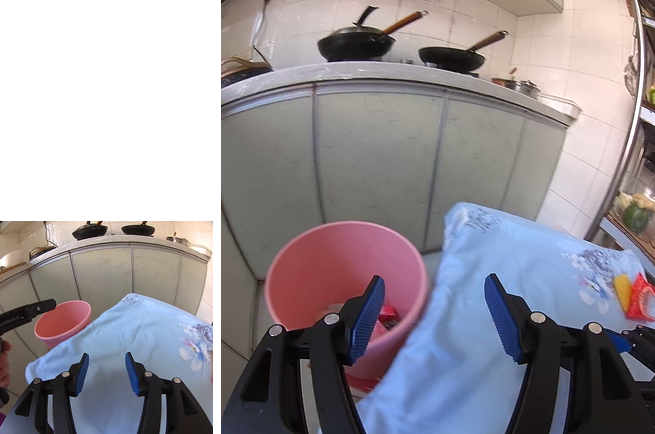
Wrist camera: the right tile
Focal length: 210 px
Query: Quick one: depth of the pale cupboard doors at (378, 150) (m)? Return JSON.
Result: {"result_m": 0.589}
Query: At what distance from the camera does the red wrapper at (389, 314) appear (m)? Return JSON.
Result: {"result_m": 0.379}
Query: If I'm looking through this camera, how far away is the pink bucket at (344, 267) (m)? Return JSON.
Result: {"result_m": 0.351}
Query: dist the red wrapper at (389, 314) to the table at (504, 267) (m)? Return JSON.
Result: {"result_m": 0.247}
Query: Need depth of the table at (504, 267) from the camera. Measure in m. Return JSON.
Result: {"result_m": 0.305}
